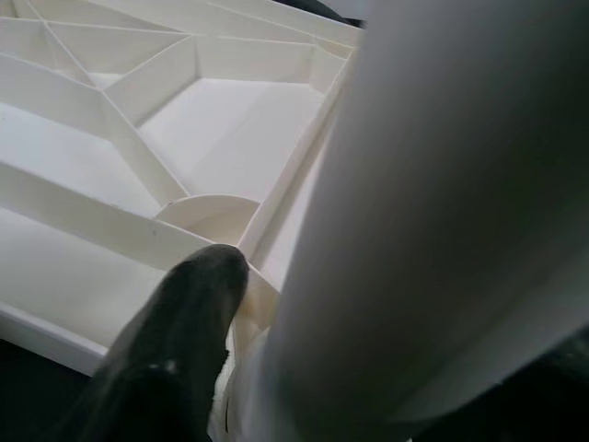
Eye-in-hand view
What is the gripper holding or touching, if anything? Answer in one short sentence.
The dark gripper finger is touching a pale plastic piece with raised ribs, next to a thick white cylinder.

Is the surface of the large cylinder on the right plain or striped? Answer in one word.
Plain

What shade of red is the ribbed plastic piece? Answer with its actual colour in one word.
White

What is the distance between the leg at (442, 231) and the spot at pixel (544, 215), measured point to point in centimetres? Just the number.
1.2

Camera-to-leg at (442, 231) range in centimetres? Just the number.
5.1

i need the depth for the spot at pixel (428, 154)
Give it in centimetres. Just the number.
4.6

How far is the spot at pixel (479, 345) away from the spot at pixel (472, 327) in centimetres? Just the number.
0.5

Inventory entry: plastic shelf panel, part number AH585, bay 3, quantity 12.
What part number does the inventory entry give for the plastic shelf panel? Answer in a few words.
Part number AH585

